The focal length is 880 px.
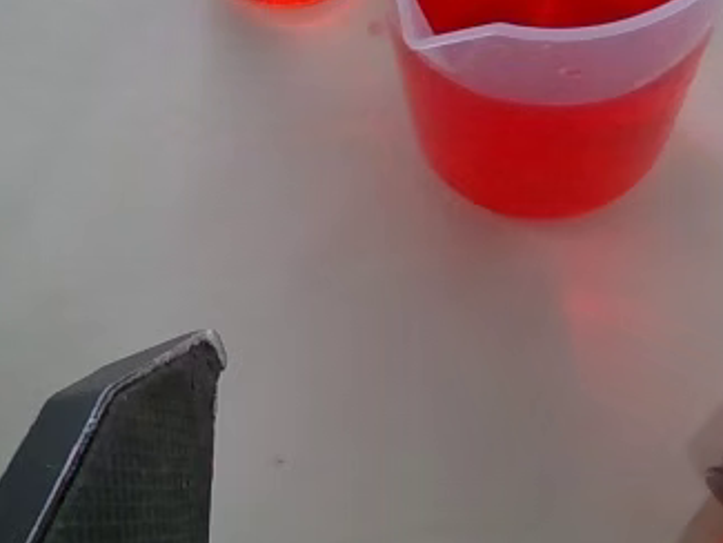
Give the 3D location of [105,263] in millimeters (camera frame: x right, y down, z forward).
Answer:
(-78, -2, 275)

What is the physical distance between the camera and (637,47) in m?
0.181

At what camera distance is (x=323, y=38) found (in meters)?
0.298

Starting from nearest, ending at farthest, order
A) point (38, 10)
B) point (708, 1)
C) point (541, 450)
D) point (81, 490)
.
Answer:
point (81, 490) < point (708, 1) < point (541, 450) < point (38, 10)

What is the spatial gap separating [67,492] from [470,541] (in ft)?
0.587

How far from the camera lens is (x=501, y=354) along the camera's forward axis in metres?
0.248

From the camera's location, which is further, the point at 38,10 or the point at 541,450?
the point at 38,10

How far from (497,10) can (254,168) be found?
9.2 centimetres

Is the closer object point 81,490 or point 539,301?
point 81,490

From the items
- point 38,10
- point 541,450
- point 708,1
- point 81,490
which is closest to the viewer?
point 81,490

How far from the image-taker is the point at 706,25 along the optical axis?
0.191 m

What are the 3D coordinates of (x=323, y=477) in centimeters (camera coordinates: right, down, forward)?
(-1.0, 5.6, 24.1)

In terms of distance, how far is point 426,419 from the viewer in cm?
24.4

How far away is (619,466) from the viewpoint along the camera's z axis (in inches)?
9.14

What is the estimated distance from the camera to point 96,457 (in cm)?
7.2

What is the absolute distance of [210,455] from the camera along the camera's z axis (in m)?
0.099

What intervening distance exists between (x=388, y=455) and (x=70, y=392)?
0.551ft

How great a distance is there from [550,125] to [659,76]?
2.7 cm

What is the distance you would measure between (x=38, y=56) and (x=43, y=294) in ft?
0.283

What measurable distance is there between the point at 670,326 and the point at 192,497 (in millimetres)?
186

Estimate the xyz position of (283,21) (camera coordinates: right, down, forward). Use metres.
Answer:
(-0.026, -0.085, 0.302)

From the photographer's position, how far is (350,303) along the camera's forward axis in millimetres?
260

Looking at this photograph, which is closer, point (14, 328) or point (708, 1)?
point (708, 1)
